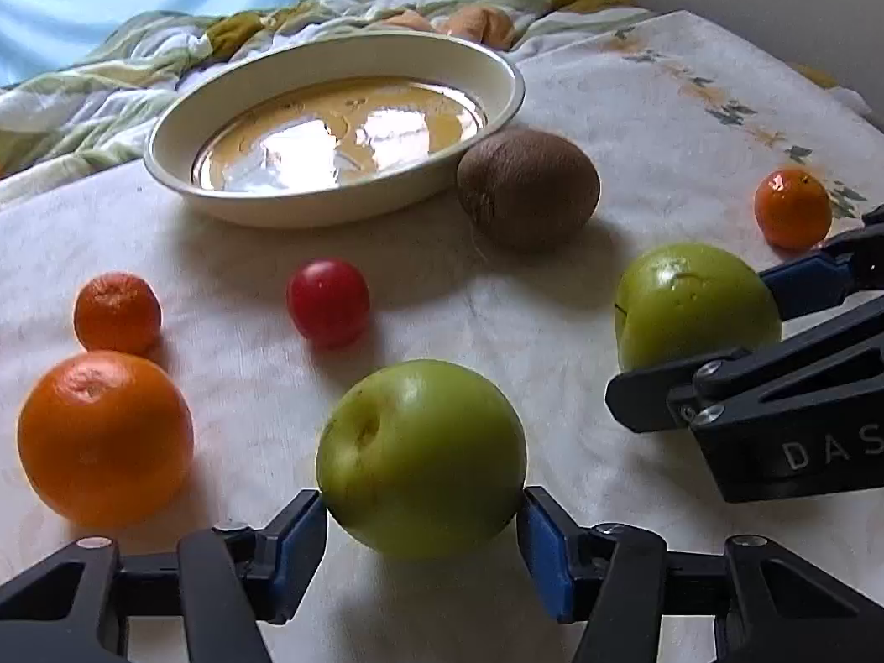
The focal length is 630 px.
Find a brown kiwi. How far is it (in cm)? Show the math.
Position in the image: (527, 185)
Opposite edges: (482, 142), (574, 234)
Size in the image = sqrt((574 - 482)^2 + (234 - 142)^2) = 130 px
True size ≈ 5.0 cm
Distance from the camera = focal length * true size / size in the image = 630 * 5.0 / 130 = 24.2 cm
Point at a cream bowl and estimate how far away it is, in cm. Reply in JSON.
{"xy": [401, 53], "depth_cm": 34.7}
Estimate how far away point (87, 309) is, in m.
0.21
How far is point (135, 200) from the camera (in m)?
0.31
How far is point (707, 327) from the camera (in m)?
0.16
